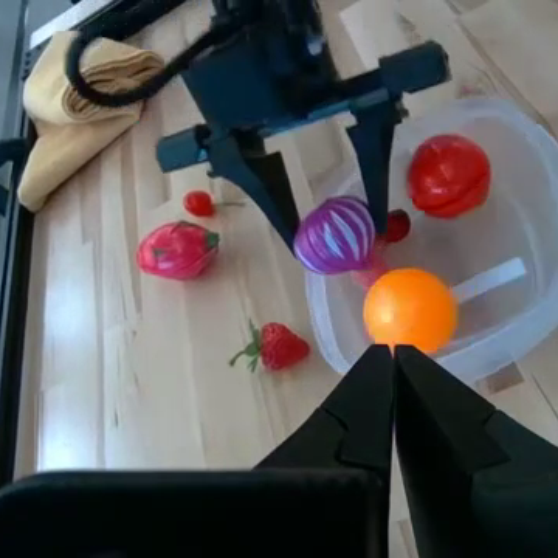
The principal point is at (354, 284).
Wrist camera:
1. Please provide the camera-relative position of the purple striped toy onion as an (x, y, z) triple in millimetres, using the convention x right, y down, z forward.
(-9, -27, 279)
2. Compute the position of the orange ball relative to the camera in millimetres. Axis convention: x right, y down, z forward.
(30, 13, 276)
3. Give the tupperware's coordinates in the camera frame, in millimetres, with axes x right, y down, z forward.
(127, -58, 333)
